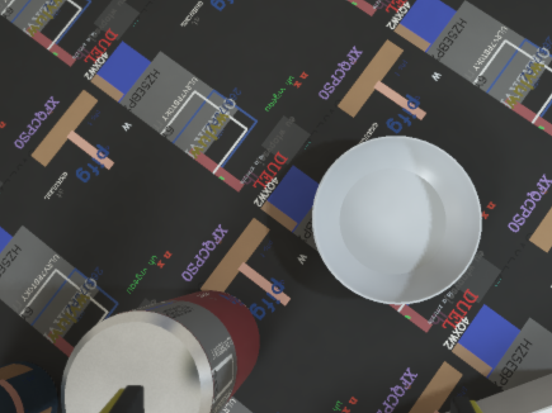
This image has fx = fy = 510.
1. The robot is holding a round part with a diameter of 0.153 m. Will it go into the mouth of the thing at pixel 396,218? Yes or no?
no
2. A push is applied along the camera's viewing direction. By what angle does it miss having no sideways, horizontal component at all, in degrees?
9
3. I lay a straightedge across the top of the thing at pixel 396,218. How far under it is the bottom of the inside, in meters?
0.025
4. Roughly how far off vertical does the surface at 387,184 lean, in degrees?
90
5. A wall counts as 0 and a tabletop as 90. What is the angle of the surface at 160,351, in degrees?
90
